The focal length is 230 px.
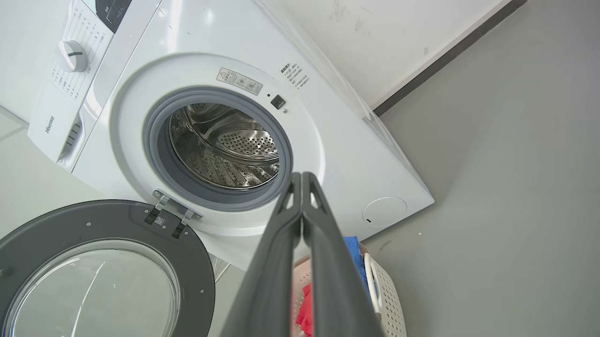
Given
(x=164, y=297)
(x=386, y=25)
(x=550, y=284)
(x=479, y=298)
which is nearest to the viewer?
(x=550, y=284)

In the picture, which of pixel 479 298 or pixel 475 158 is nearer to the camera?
pixel 479 298

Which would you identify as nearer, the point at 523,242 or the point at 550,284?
the point at 550,284

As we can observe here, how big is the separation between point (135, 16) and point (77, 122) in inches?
11.03

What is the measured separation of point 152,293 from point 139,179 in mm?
275

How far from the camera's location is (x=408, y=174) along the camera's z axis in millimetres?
531

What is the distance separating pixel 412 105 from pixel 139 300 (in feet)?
3.564

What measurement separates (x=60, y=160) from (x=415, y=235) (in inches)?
35.95

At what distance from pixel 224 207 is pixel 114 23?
1.488 feet

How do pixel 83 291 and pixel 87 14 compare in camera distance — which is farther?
pixel 83 291

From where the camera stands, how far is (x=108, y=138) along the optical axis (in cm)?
49.6

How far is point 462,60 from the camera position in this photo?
0.881 meters

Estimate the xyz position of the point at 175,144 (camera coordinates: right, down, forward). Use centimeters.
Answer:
(-33.2, -5.7, 62.2)

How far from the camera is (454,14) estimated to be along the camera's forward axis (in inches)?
32.81

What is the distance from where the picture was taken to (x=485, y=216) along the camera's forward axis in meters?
0.506

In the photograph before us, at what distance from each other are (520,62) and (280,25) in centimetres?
77.5

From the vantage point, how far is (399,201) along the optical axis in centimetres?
58.2

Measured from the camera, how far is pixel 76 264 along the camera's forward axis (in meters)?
0.449

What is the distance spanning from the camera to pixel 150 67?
1.369 feet

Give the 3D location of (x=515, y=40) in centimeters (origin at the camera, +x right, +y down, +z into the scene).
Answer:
(73.0, -42.3, 74.0)

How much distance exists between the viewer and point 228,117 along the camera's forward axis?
0.873 meters

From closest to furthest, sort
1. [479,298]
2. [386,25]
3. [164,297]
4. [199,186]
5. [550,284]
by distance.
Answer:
[550,284] → [479,298] → [164,297] → [199,186] → [386,25]

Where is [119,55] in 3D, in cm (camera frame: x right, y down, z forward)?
(-32.3, -19.9, 40.6)
